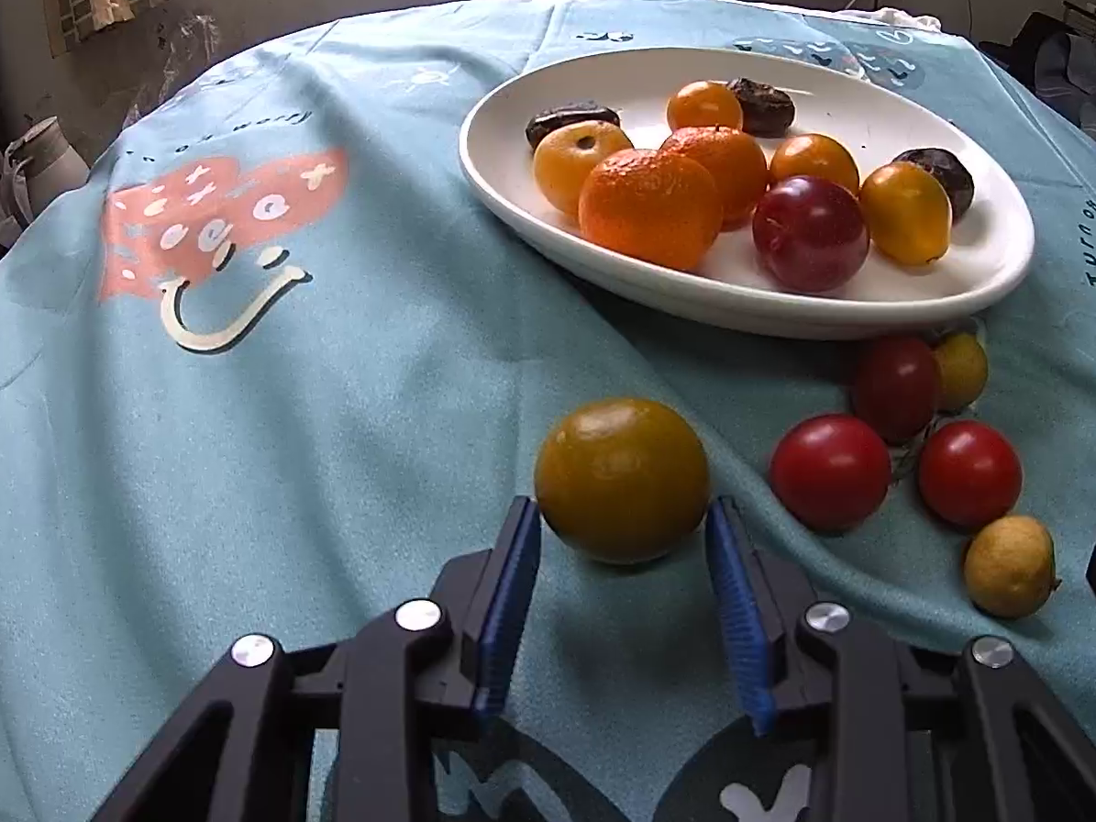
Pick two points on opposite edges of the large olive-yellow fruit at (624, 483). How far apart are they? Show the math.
True span ≈ 3.7 cm
Edge pixels: (586, 405), (661, 556)
Apparent span = √((661 − 586)² + (556 − 405)²) = 169 px
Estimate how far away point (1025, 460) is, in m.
0.151
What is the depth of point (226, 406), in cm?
15.0
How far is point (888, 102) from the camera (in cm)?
28.1
